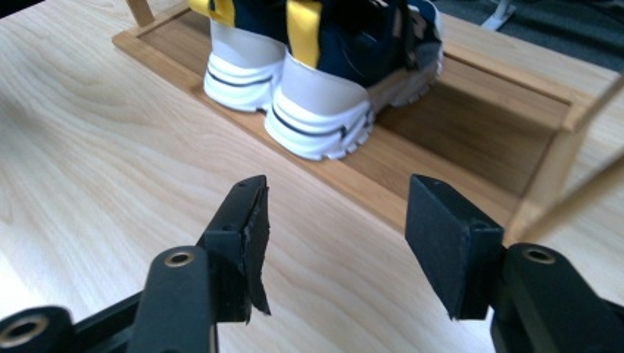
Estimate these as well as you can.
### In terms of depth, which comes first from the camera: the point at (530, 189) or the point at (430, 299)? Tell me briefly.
Going with the point at (430, 299).

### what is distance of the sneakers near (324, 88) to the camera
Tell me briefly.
It's roughly 22.7 cm from the lens.

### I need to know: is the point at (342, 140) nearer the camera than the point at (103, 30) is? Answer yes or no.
yes

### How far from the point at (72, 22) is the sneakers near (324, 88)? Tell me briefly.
Looks like 39.4 cm.

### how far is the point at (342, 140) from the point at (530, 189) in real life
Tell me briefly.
I'd say 15.0 cm.

